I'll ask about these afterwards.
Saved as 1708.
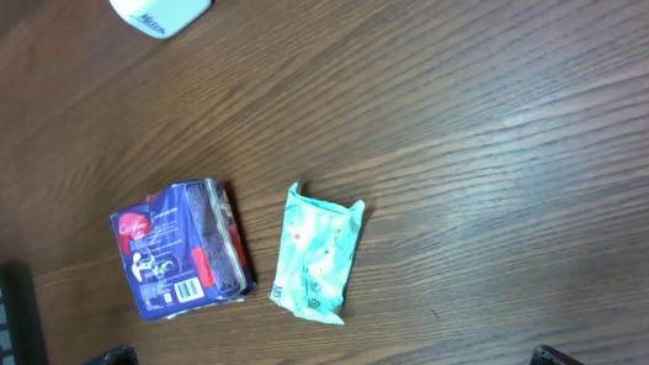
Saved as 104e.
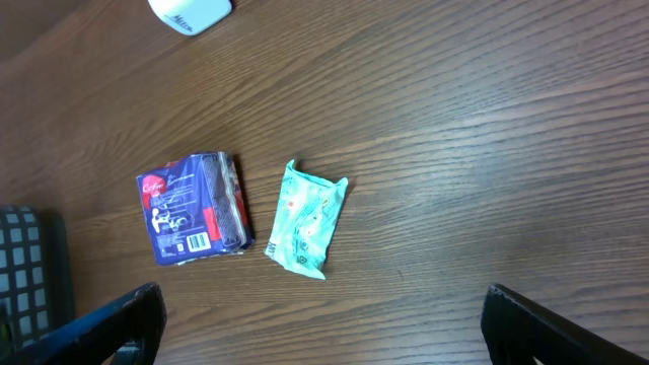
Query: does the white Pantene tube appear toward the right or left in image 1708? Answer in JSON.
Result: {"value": "left"}
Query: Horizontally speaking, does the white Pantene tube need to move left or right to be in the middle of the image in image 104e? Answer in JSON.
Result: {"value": "right"}
